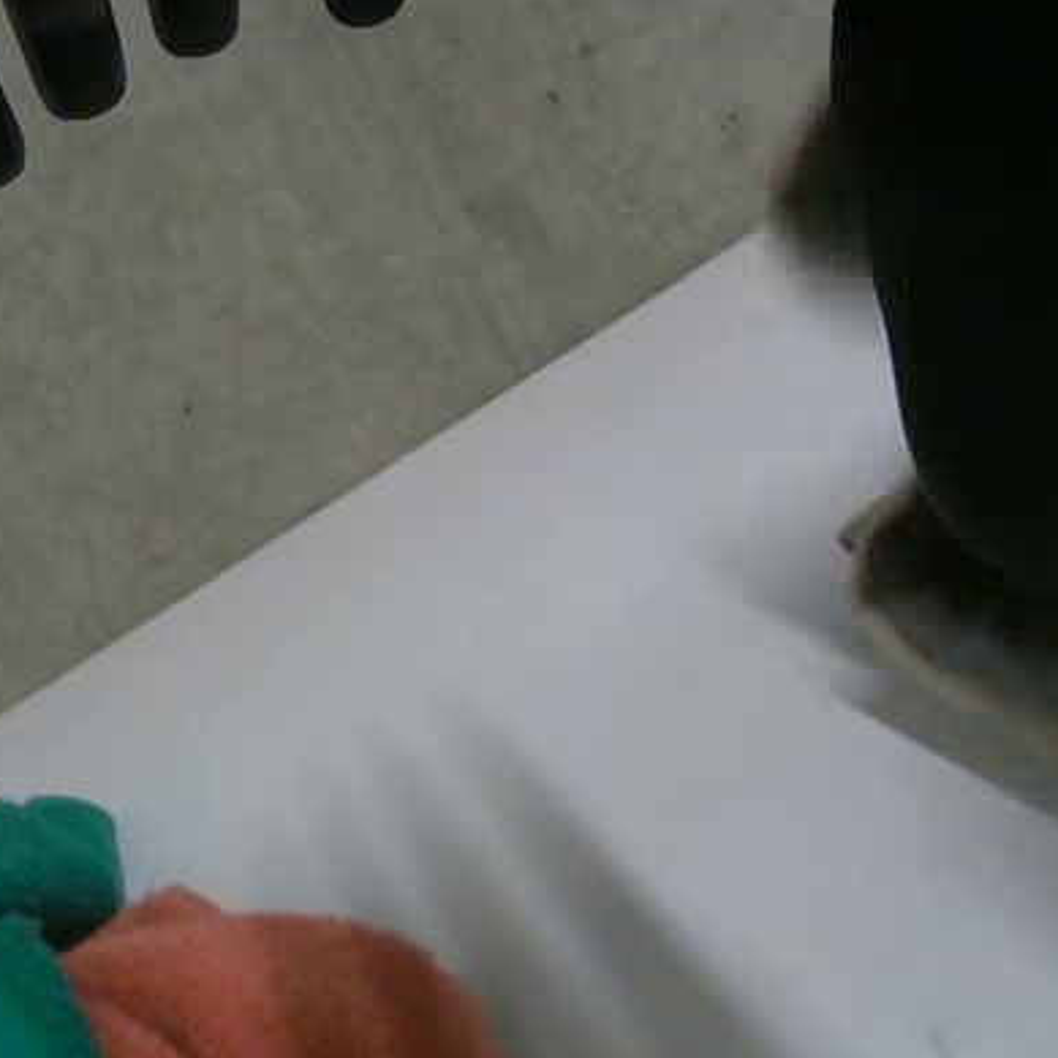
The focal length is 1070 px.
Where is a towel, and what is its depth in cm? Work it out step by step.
Location: (180, 980)
Endpoints: (69, 975), (450, 975)
Size in the image = 450 − 69 = 381 px
Real size ≈ 9.8 cm
Distance from the camera = focal length × real size ÷ size in the image = 1070 × 9.8 ÷ 381 = 27.5 cm
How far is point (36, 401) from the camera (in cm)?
63.9
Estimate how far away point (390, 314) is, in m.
0.690
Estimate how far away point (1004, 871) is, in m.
0.225
